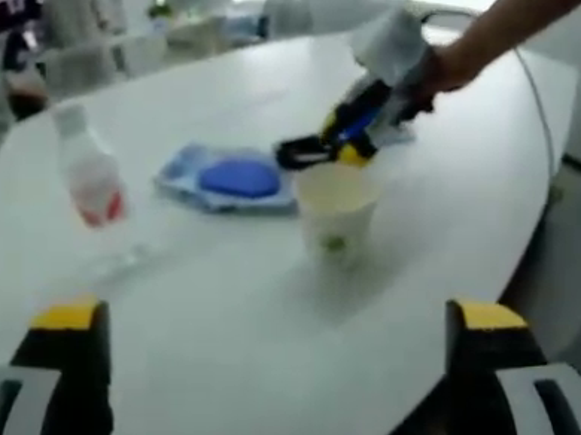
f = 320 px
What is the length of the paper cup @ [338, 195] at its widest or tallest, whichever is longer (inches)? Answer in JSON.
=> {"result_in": 3.5}
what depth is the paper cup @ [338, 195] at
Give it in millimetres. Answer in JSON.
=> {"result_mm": 279}
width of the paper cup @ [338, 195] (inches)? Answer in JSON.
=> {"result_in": 2.3}
